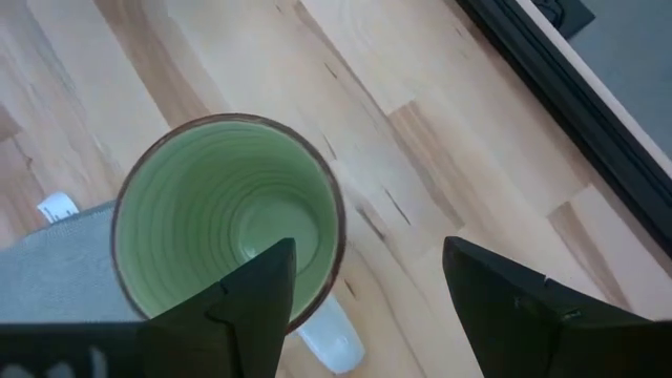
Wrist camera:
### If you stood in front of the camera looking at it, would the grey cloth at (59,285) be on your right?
yes

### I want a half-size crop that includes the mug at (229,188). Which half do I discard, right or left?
right

